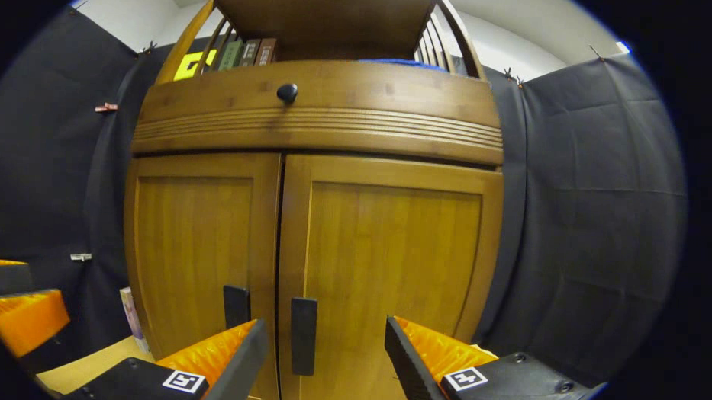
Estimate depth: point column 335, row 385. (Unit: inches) 9.9 in.
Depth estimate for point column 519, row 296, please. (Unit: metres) 0.831 m.
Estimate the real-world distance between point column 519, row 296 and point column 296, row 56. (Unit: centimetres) 136.9 cm.
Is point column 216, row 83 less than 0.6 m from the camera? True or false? True.
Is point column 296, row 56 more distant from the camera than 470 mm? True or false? True.
